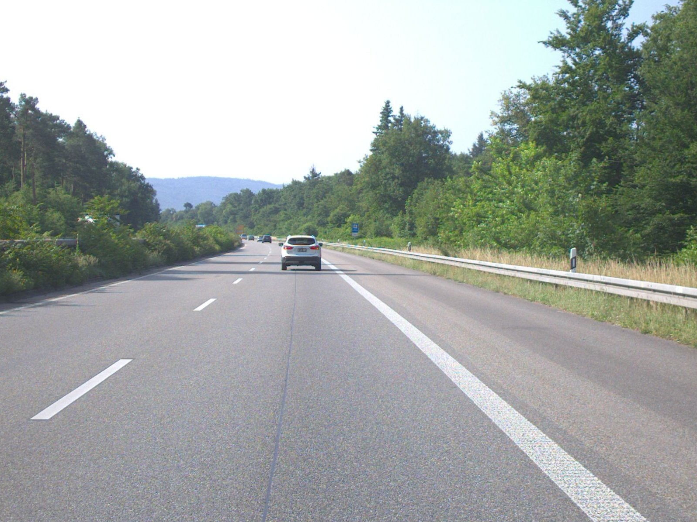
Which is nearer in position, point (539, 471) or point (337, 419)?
point (539, 471)

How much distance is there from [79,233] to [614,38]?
132ft

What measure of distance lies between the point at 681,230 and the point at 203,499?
64.6m

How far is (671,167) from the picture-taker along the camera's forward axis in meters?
71.5

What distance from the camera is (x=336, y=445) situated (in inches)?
436

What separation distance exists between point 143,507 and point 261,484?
40.3 inches

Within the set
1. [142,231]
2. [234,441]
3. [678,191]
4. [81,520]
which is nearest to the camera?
[81,520]

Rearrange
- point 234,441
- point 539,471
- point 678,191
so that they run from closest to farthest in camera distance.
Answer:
point 539,471
point 234,441
point 678,191

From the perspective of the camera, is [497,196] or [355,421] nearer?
[355,421]

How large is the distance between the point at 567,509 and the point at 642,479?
1.26 meters

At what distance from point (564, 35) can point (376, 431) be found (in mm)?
70159

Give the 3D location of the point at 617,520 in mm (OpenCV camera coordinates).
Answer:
(1479, 1415, 8252)

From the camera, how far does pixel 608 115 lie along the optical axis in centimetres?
7625

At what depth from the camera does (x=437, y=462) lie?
10337 millimetres

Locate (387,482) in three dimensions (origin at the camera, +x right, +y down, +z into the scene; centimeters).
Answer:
(25, 140, 948)

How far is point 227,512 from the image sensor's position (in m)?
8.43

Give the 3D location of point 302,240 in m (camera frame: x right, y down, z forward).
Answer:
(-2.04, -0.92, 66.64)

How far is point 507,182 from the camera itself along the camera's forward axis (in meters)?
73.5

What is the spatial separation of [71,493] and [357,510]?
5.94 ft

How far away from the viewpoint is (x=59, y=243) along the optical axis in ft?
136

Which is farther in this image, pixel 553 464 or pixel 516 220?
pixel 516 220

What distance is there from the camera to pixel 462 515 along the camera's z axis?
27.5ft

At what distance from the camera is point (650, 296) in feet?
85.9
